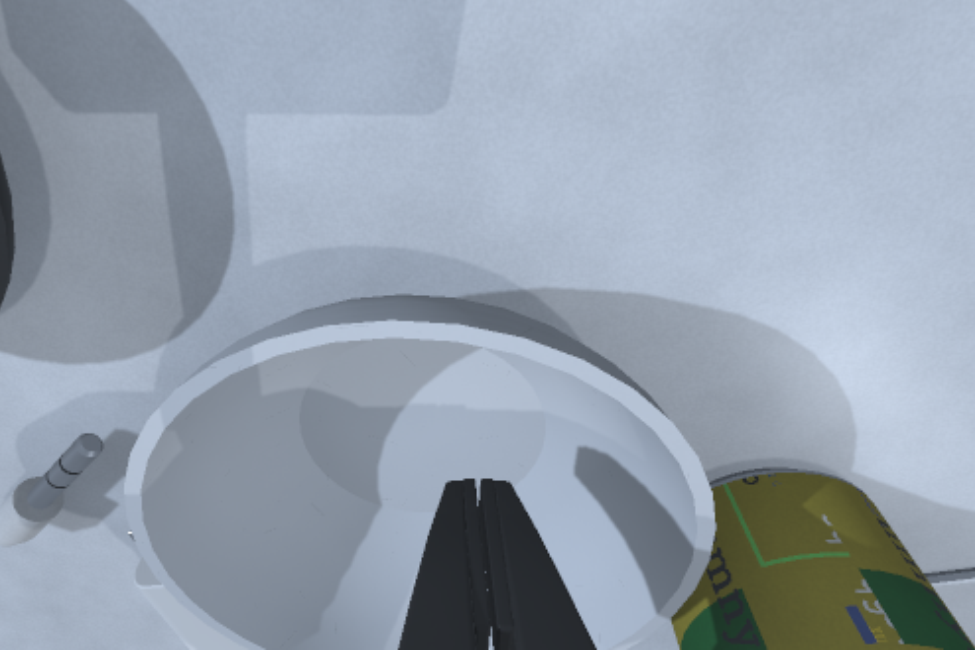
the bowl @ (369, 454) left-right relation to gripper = left
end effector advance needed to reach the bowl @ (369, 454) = 3 centimeters
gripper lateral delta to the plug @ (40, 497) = 11 centimeters left
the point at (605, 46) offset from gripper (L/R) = 2 centimeters right
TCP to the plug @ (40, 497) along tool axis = 3 centimeters
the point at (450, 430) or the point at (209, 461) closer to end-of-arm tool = the point at (450, 430)
